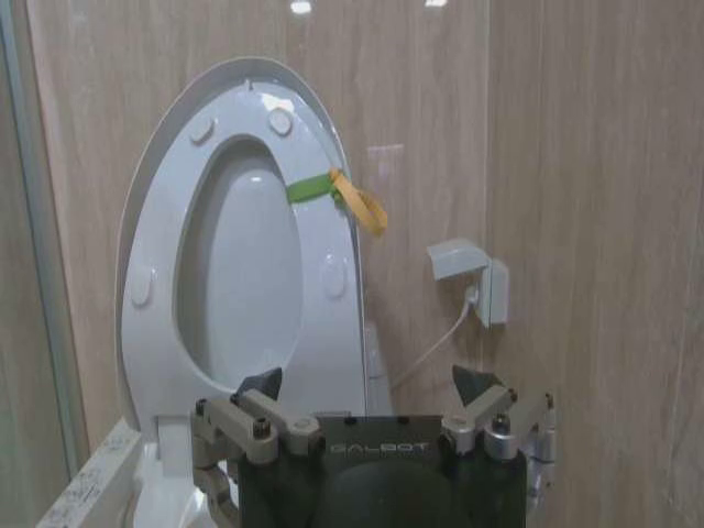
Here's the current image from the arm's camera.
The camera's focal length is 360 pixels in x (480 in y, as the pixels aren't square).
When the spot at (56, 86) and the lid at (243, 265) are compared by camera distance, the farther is the spot at (56, 86).
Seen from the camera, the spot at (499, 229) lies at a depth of 75.7 cm.
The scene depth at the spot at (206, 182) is 56.7 cm.
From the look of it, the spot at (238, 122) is 55.9 cm from the camera.
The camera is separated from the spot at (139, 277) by 53.4 cm.
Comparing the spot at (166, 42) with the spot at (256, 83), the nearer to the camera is the spot at (256, 83).
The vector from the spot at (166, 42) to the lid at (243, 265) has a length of 51.3 cm.
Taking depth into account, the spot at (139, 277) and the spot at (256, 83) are 29.6 cm apart.
